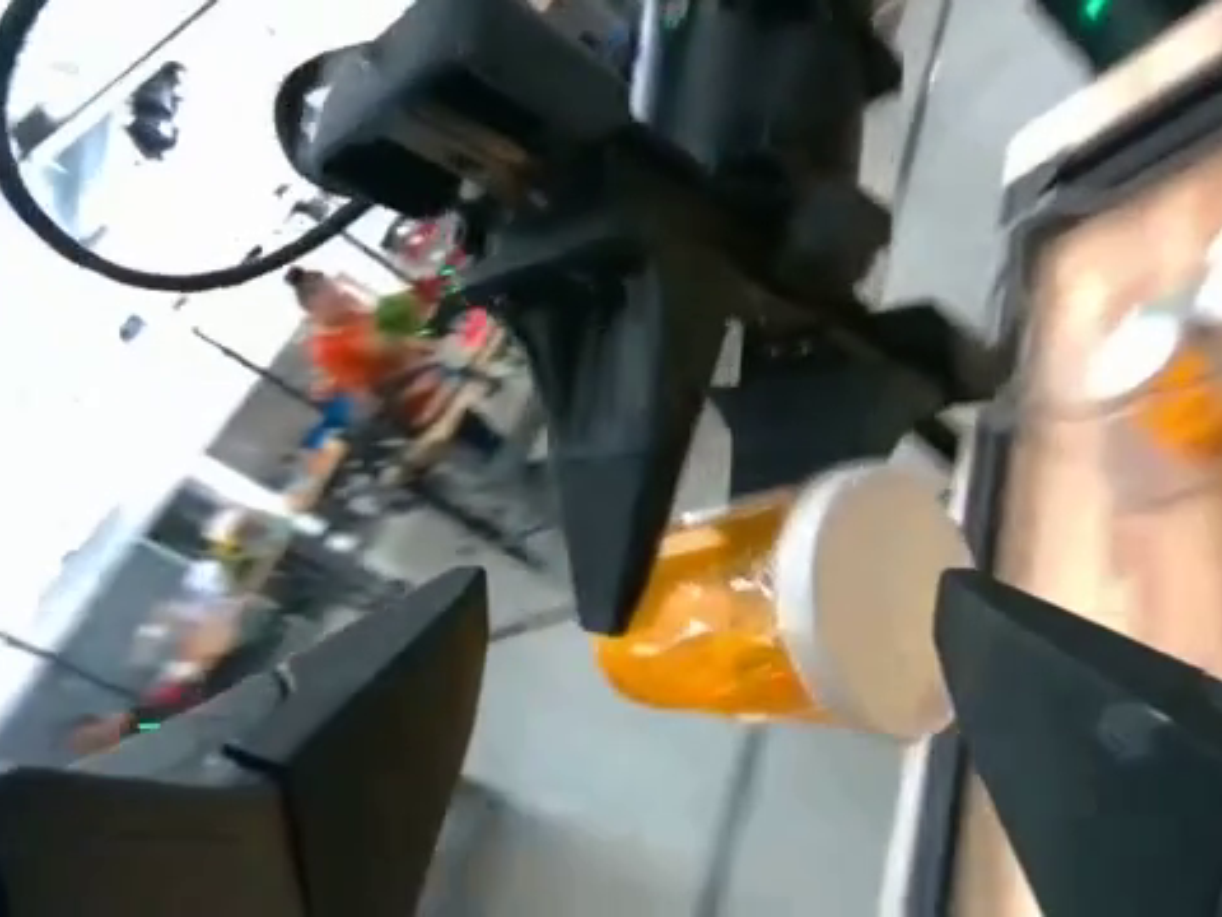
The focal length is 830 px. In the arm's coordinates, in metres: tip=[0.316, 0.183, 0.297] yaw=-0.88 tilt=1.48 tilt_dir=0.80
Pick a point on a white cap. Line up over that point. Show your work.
White cap: pixel (879, 607)
Spot straight below the gripper: below the image
Error right in the image ≈ 0.005 m
Error up in the image ≈ 0.020 m
Image right, in the arm's axes = (cos(yaw), sin(yaw)) = (cos(-0.88), sin(-0.88)) = (0.637, -0.771)
Image up, in the arm's axes = (-sin(yaw), cos(yaw)) = (0.771, 0.637)
Move = error right * image right + error up * image up = 0.005 * (0.637, -0.771) + 0.020 * (0.771, 0.637) = (0.019, 0.009) m
New position = tip + move = (0.316, 0.183) + (0.019, 0.009) = (0.335, 0.192) m
Distance to move = sqrt(0.019^2 + 0.009^2) = 0.021 m
Lined up before moving (within 0.02 m)? 0.021 >= 0.02, so no
